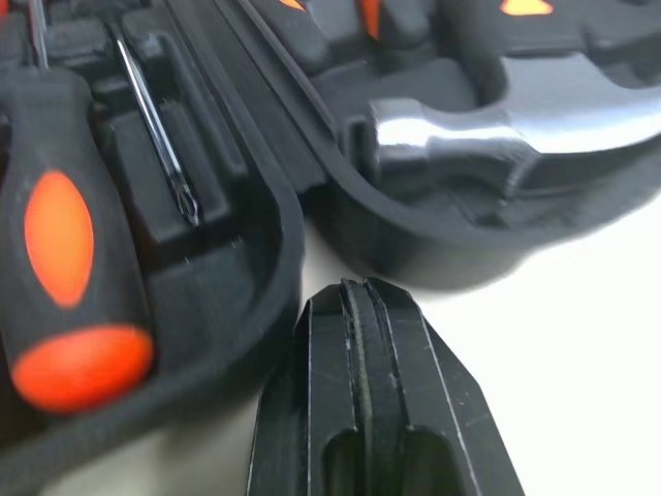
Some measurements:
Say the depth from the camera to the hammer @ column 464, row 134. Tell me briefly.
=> Close to 10.3 centimeters.
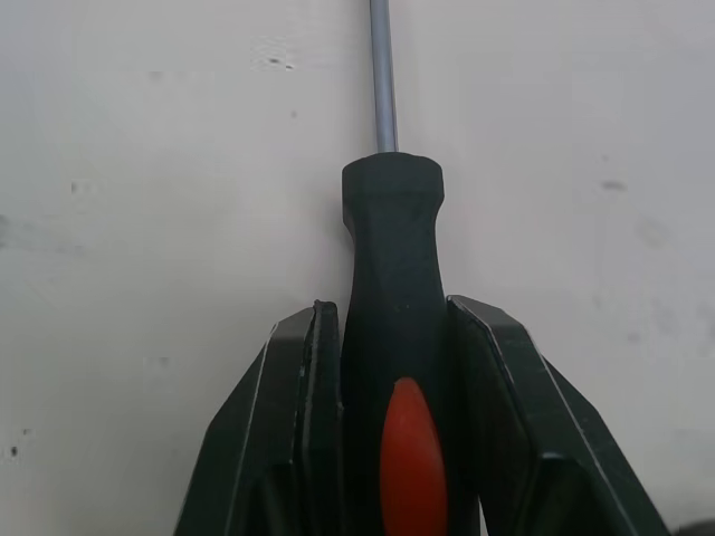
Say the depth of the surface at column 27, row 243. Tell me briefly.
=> Close to 11.1 centimeters.
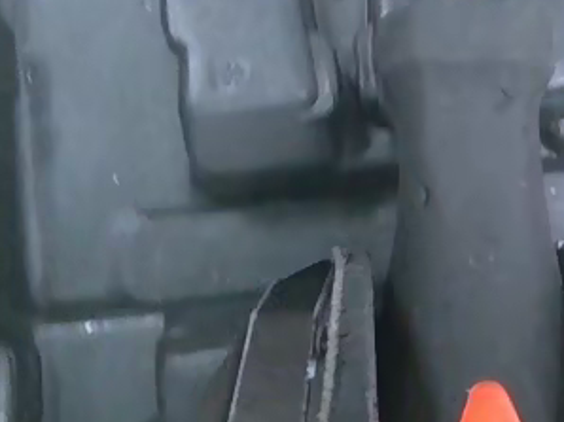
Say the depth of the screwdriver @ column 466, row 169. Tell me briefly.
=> Close to 7.7 centimeters.
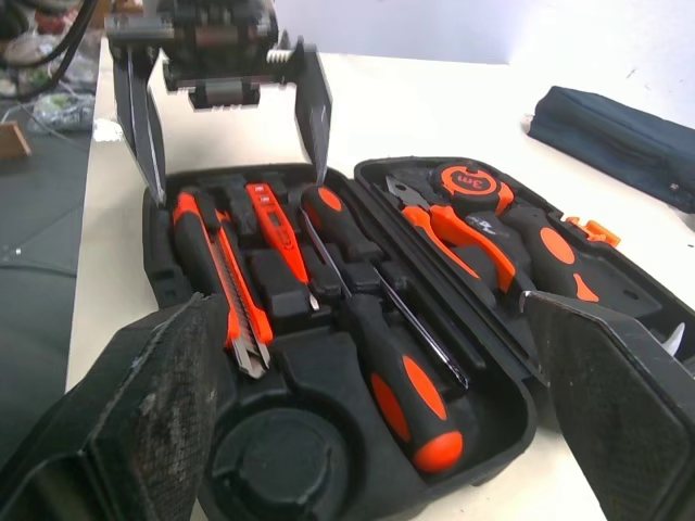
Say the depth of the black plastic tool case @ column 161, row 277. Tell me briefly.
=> Close to 21.5 centimeters.
